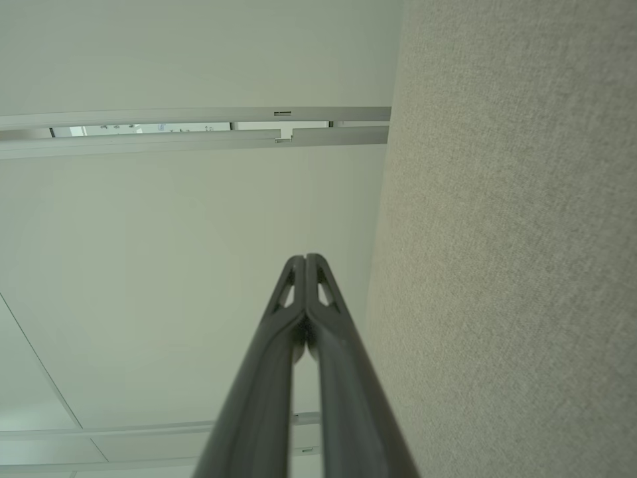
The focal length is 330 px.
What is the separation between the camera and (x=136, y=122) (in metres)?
0.64

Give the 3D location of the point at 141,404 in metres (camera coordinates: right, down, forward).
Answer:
(-0.603, 0.566, 1.064)

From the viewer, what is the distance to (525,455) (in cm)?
18.1

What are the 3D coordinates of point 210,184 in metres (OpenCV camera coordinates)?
(-0.245, -0.124, 0.731)

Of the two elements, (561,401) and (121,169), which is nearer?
(561,401)

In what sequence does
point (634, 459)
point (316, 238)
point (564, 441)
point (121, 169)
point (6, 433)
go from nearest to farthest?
point (634, 459) → point (564, 441) → point (121, 169) → point (316, 238) → point (6, 433)

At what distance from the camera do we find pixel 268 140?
0.70 meters

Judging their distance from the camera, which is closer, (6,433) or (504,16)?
(504,16)

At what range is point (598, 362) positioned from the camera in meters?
0.14

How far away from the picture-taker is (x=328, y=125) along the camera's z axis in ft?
2.32

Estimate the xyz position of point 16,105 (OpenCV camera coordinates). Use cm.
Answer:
(-61.5, -27.3, 60.5)

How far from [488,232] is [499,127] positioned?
2.41 inches

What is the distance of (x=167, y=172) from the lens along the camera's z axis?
2.301ft

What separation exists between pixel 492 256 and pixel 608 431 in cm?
9.6

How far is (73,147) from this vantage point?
636mm

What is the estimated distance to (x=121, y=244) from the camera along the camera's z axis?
2.522 feet

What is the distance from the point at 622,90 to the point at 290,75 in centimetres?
61.2

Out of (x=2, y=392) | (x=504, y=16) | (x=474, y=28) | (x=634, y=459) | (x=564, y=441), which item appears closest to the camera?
(x=634, y=459)

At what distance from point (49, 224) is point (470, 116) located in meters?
0.89

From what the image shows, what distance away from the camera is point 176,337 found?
3.073 ft

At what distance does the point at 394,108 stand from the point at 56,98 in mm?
667

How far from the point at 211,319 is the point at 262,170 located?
465 millimetres

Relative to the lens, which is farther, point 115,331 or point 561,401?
point 115,331
